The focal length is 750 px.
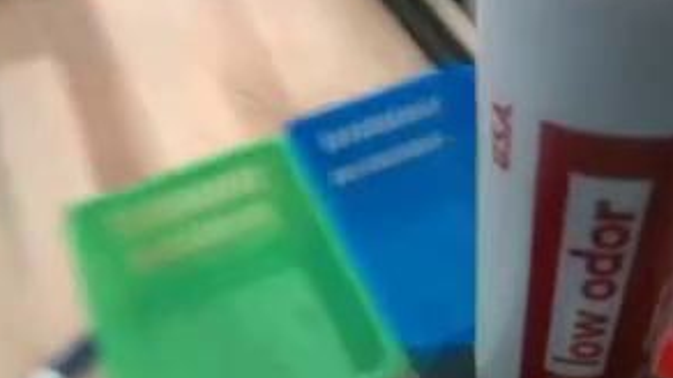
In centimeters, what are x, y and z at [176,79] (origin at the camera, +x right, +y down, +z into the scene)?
(-10.3, -7.2, 52.8)

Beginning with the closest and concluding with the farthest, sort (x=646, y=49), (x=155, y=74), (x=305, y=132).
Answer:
(x=646, y=49) < (x=305, y=132) < (x=155, y=74)

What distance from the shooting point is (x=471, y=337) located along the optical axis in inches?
12.45

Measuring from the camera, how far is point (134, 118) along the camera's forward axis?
1.661 ft

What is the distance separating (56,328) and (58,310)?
0.011 metres

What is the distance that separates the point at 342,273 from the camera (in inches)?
13.75

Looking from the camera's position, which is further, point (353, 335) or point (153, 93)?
point (153, 93)

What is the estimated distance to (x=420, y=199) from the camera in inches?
17.19

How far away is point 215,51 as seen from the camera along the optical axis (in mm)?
543

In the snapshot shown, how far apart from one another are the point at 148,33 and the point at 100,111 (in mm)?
80

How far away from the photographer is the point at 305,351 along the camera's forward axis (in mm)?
380

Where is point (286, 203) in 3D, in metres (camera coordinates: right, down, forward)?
(-0.025, 0.009, 0.415)

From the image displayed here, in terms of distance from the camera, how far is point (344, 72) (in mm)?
518

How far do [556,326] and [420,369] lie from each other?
0.266 m

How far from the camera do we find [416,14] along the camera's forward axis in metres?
0.542

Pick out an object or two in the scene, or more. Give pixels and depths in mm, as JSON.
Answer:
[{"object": "red label", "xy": [628, 171], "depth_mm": 49}]

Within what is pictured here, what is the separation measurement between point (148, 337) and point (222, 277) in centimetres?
4.8

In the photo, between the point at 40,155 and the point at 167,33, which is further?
the point at 167,33
